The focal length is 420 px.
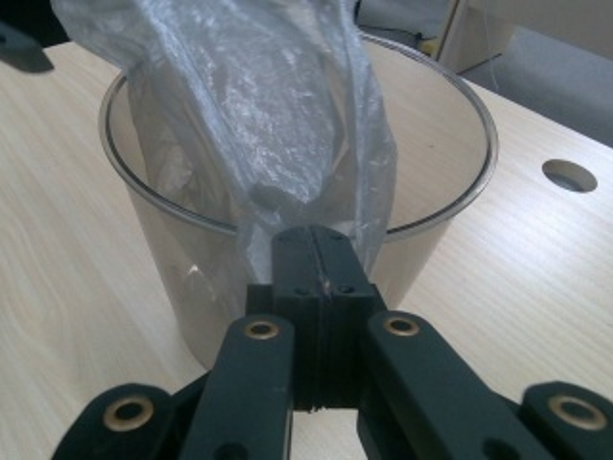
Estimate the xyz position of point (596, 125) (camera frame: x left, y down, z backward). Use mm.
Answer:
(-1176, -426, -1806)

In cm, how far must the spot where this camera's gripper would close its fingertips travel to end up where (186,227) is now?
3.9

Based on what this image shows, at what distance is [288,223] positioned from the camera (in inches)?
5.17

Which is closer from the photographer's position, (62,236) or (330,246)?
(330,246)

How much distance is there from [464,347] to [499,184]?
0.188 meters

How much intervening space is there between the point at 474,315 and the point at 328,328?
260 millimetres

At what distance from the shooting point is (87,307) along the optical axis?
0.276 meters

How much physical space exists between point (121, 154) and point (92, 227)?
0.647ft

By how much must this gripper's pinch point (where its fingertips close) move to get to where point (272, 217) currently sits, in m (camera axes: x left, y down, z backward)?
(0.009, -0.010, -0.016)

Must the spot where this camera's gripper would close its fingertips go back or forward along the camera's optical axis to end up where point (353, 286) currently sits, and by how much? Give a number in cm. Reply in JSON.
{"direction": "back", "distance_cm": 2.9}

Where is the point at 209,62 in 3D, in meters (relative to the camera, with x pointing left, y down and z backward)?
(0.032, -0.055, -0.133)

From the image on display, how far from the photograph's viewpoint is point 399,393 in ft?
0.194

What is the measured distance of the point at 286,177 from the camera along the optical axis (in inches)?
5.26

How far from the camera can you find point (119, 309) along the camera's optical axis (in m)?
0.279

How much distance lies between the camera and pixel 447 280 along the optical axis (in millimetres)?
328

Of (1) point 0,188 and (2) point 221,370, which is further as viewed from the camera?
(1) point 0,188

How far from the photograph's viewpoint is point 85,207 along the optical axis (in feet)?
1.108

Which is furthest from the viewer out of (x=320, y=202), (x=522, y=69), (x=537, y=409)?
(x=522, y=69)

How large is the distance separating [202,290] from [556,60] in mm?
2531

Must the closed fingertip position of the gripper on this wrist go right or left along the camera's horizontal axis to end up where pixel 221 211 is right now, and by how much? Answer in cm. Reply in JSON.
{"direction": "left", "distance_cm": 2.8}

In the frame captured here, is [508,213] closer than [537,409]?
No

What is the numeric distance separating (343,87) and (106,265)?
0.240 meters

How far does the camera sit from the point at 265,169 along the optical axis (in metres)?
0.133

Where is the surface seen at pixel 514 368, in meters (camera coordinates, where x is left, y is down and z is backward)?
(-0.135, 0.091, -0.285)

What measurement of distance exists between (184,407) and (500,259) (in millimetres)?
337

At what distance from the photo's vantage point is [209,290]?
0.170 metres

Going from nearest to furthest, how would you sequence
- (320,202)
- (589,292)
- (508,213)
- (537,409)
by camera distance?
1. (537,409)
2. (320,202)
3. (589,292)
4. (508,213)
